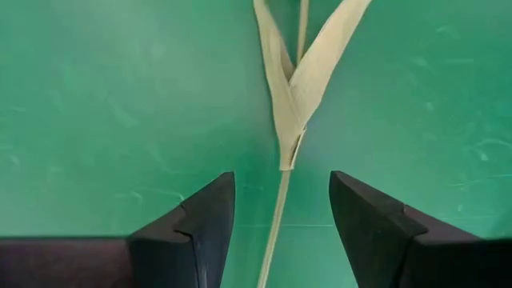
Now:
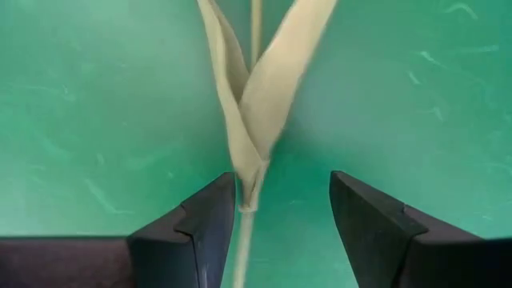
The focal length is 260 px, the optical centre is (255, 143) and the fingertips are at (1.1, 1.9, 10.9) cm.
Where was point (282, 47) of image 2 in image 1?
[324, 44]
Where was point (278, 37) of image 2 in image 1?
[319, 37]
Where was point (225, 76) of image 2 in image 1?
[279, 62]
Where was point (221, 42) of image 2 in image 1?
[275, 38]
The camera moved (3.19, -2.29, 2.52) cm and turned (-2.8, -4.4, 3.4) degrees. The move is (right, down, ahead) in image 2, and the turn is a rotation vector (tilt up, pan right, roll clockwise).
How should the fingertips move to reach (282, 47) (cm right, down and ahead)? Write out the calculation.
Match in image 1: (324, 44)
Lens distortion: small
Without the rotation = (324, 44) rotated by (2.8, 4.4, -3.4) degrees = (341, 22)
Shift in x = 341 - 282 = 59 px
Pixels from centre = 341 - 255 = 86 px
Depth = (focal length * move right - pixels from centre * move ahead) / shift = (260 * 3.19 - 86 * 2.52) / 59 = (829.4 - 216.72) / 59 = 612.68 / 59 = 10.4 cm
Right of the camera = (x - centre x) * depth / focal length = (282 - 255) * 10.4 / 260 = 1.1 cm
Down from the camera = (y - centre y) * depth / focal length = (47 - 143) * 10.4 / 260 = -3.8 cm
From the fingertips = (right, down, depth) - fingertips = (1.1, -3.8, 10.4) - (1.1, 1.9, 10.9) = (0.0, -5.7, -0.5) cm
Would closing now pinch that exact spot? no
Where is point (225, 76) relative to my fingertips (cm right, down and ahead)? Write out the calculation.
Match in image 1: (279, 62)
Lens distortion: small
Without the rotation = (279, 62) rotated by (2.8, 4.4, -3.4) degrees = (295, 45)
Shift in x = 295 - 225 = 70 px
Pixels from centre = 295 - 255 = 40 px
Depth = (focal length * move right - pixels from centre * move ahead) / shift = (260 * 3.19 - 40 * 2.52) / 70 = (829.4 - 100.8) / 70 = 728.6 / 70 = 10.4 cm
Right of the camera = (x - centre x) * depth / focal length = (225 - 255) * 10.4 / 260 = -1.2 cm
Down from the camera = (y - centre y) * depth / focal length = (76 - 143) * 10.4 / 260 = -2.7 cm
From the fingertips = (right, down, depth) - fingertips = (-1.2, -2.7, 10.4) - (1.1, 1.9, 10.9) = (-2.3, -4.6, -0.5) cm
Would closing now pinch that exact spot? no
